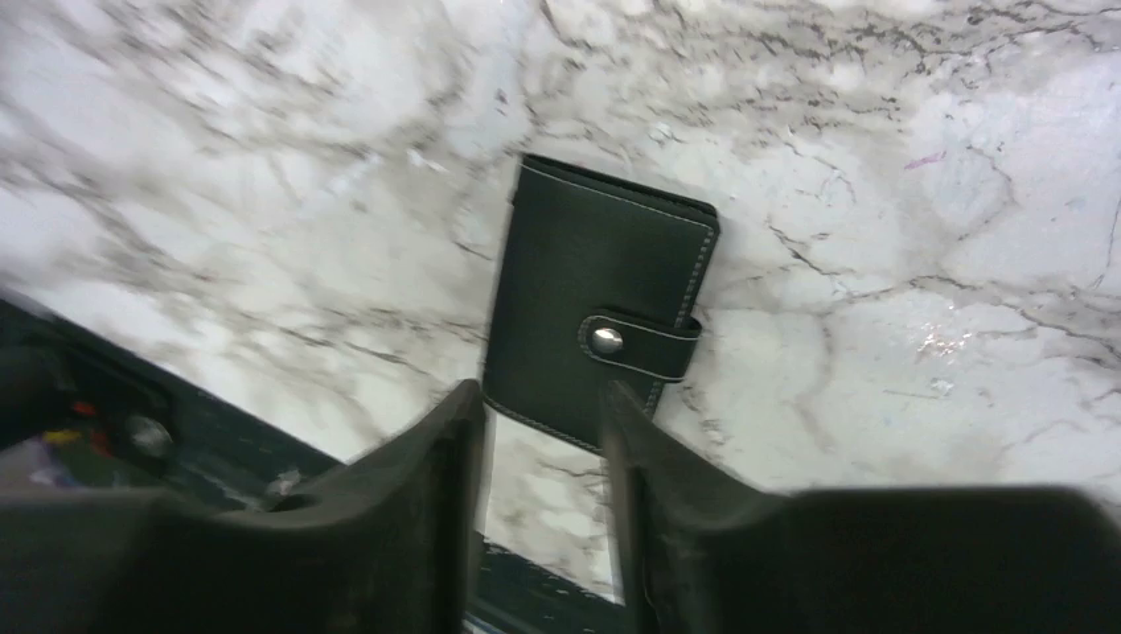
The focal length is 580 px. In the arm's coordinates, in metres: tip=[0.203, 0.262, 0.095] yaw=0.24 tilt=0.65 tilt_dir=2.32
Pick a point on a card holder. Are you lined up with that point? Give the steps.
Card holder: at (608, 238)
Where the gripper would land if lowered vertically: (612, 319)
Error right in the picture: about -0.002 m
Error up in the picture: about 0.029 m
Picture right, in the arm's axes = (cos(yaw), sin(yaw)) = (cos(0.24), sin(0.24)) = (0.971, 0.238)
Picture up, in the arm's axes = (-sin(yaw), cos(yaw)) = (-0.238, 0.971)
Move = error right * picture right + error up * picture up = -0.002 * (0.971, 0.238) + 0.029 * (-0.238, 0.971) = (-0.009, 0.028) m
New position = tip + move = (0.203, 0.262) + (-0.009, 0.028) = (0.194, 0.290) m
Length of the move = sqrt((-0.009)^2 + 0.028^2) = 0.029 m
Lined up (within 0.02 m)? 0.029 >= 0.02, so no
